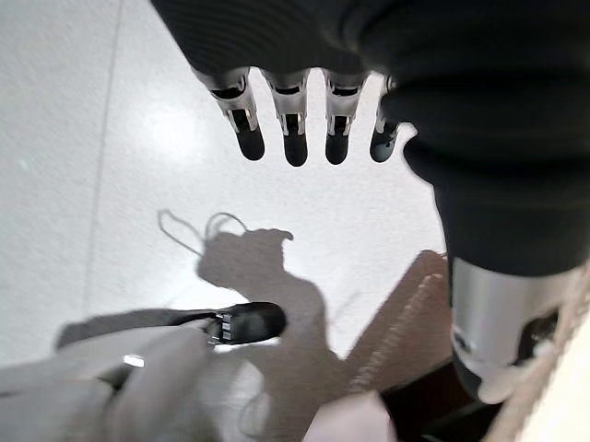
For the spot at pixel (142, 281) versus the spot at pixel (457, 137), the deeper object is the spot at pixel (142, 281).
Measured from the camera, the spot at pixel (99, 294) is 45.8 cm away.
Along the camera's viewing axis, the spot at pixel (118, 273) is 46.7 cm out.
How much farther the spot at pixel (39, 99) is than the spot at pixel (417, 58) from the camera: 40.8 cm.
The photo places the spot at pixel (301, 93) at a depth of 14.5 cm.
